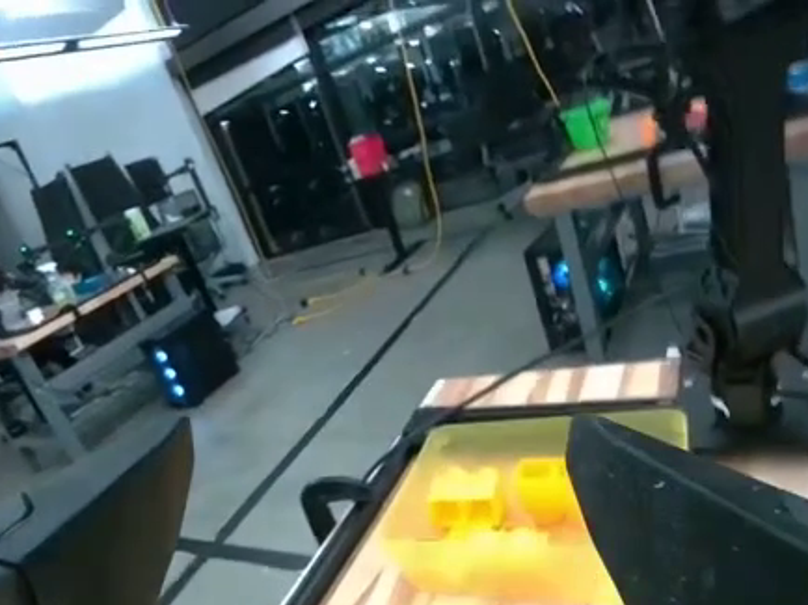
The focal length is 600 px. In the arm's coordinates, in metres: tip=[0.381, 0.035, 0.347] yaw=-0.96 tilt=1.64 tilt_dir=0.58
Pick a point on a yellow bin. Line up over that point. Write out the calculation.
Yellow bin: pixel (516, 555)
Going straight down, the gripper lands: below the picture
Gap right in the picture ≈ 0.047 m
Gap up in the picture ≈ 0.316 m
Picture right, in the arm's axes = (cos(yaw), sin(yaw)) = (cos(-0.96), sin(-0.96)) = (0.574, -0.819)
Picture up, in the arm's axes = (-sin(yaw), cos(yaw)) = (0.819, 0.574)
Move = gap right × picture right + gap up × picture up = 0.047 × (0.574, -0.819) + 0.316 × (0.819, 0.574) = (0.286, 0.143) m
Goal = tip + move = (0.381, 0.035) + (0.286, 0.143) = (0.667, 0.178) m
Distance to move = √(0.286² + 0.143²) = 0.320 m
Lined up already (within 0.02 m)? 0.320 ≥ 0.02, so no
